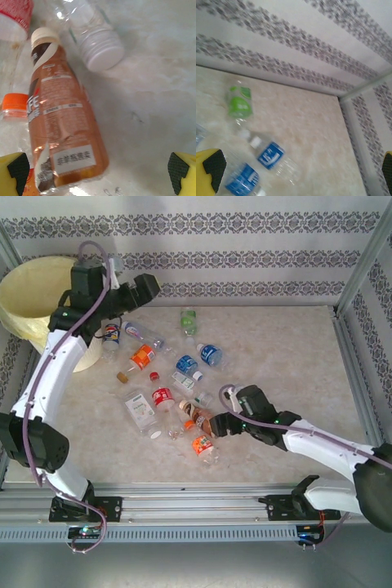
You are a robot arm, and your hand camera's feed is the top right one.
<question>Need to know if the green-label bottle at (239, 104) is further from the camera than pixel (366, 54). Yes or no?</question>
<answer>No.</answer>
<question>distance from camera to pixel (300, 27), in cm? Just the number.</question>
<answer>42.1</answer>
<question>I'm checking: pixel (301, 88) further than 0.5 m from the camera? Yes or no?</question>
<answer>Yes.</answer>
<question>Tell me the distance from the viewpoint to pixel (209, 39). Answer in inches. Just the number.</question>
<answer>15.9</answer>
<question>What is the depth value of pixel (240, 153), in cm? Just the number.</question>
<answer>43.0</answer>
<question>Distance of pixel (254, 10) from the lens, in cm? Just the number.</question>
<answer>35.4</answer>
